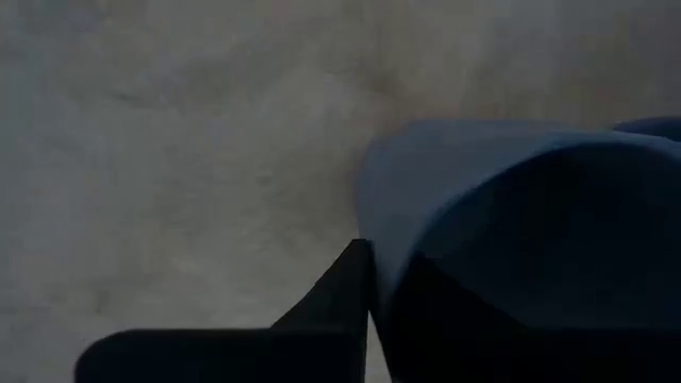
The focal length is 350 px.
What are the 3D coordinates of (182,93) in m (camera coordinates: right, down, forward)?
(-0.075, -0.047, 0.163)

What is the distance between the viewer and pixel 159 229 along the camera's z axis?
16.5 cm

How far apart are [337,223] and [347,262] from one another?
10.2 cm

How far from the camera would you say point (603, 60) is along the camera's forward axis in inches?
8.61

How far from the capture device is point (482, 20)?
19.6 centimetres

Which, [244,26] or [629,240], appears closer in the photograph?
[629,240]

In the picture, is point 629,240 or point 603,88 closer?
point 629,240

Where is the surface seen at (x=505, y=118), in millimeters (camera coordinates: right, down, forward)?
(98, -44, 204)

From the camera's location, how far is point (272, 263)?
0.179 meters

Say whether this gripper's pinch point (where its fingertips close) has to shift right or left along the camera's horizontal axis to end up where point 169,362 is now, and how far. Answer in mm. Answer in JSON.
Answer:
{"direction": "left", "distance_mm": 28}

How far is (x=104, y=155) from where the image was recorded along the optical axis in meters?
0.157

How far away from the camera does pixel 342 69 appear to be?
0.585 ft

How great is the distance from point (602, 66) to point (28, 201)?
0.326 m

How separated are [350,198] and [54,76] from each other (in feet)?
0.481

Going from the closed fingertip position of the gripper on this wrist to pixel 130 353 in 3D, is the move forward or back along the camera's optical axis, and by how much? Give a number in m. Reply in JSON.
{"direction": "back", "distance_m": 0.075}

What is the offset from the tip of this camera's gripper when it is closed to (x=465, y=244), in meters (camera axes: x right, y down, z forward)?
(0.044, 0.004, 0.042)

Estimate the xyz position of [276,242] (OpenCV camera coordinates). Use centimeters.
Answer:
(-3.4, 2.5, 17.8)

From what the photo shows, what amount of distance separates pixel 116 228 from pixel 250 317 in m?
0.078

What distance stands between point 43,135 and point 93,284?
7.1cm

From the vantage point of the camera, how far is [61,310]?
158 mm

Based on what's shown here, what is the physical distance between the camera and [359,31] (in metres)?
0.179

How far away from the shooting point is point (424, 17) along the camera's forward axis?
0.613 ft

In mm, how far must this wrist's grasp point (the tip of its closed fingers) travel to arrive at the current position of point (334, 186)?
78

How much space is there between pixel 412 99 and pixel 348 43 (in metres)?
0.045
